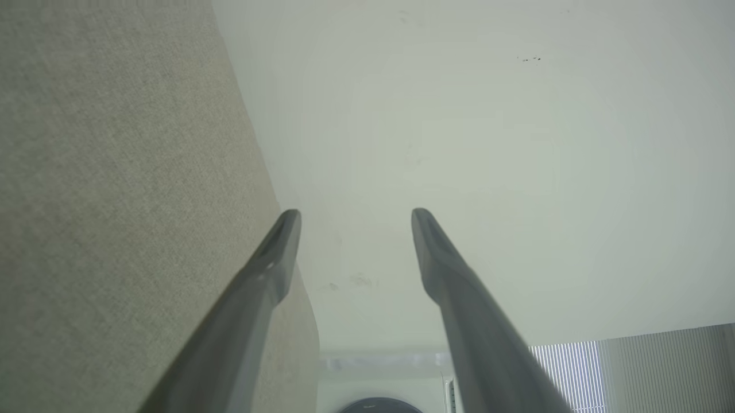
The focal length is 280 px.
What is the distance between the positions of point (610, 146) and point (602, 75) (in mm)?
197

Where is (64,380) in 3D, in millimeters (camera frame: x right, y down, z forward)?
(-145, 89, 124)

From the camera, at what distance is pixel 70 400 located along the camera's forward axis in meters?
0.13

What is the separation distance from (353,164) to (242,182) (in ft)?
1.20

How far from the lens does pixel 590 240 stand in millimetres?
859

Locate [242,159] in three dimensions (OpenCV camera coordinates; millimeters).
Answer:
(-143, -45, 328)

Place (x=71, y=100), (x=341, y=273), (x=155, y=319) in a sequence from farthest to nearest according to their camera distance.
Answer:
(x=341, y=273) → (x=155, y=319) → (x=71, y=100)

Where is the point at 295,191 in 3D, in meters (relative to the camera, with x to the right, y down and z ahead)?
(-0.173, -0.013, 0.699)

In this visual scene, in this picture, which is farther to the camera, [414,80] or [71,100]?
[414,80]

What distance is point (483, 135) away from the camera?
63.6 centimetres

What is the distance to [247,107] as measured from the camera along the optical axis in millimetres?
574

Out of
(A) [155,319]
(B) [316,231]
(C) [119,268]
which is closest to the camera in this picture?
(C) [119,268]

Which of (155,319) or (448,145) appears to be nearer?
(155,319)

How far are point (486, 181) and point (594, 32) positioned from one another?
0.36 m

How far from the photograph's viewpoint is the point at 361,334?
3.578 ft

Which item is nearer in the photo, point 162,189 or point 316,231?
point 162,189

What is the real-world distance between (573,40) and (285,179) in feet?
2.19

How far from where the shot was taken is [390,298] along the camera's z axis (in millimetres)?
970

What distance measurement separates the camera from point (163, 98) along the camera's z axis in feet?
0.68

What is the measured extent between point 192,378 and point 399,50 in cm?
57.7

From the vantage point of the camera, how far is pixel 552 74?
562mm

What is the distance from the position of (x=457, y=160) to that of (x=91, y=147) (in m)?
0.64

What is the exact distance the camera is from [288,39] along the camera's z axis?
19.97 inches
